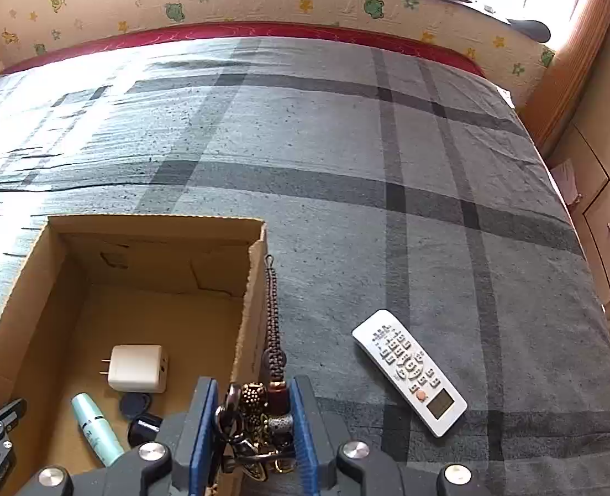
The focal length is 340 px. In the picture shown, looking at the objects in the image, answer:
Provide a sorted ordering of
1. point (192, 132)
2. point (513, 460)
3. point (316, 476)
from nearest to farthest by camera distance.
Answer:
point (316, 476) → point (513, 460) → point (192, 132)

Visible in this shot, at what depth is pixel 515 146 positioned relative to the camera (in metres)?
0.574

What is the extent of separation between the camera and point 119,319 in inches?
12.39

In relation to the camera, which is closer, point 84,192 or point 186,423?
point 186,423

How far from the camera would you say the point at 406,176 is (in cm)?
48.3

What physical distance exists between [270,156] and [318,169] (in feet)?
0.238

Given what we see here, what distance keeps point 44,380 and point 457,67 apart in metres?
1.220

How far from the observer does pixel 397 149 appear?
1.714ft

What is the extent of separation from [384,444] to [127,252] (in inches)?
11.73

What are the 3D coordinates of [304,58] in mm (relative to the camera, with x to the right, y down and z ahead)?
(13, -430, 689)

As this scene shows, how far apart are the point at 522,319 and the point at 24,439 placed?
56.2cm

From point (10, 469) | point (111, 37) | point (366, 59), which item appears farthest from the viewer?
point (111, 37)

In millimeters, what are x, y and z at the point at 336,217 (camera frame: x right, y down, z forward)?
(39, -39, 421)

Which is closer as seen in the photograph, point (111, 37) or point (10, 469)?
point (10, 469)

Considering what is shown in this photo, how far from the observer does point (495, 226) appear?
1.451ft

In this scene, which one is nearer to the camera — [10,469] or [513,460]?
[10,469]

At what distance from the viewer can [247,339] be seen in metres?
0.205

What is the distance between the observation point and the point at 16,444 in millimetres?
185

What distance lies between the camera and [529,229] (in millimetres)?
445

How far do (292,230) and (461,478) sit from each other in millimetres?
354

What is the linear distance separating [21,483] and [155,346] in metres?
0.209

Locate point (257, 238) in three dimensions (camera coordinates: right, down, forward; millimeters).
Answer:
(-37, -8, 266)

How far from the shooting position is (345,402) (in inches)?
11.19
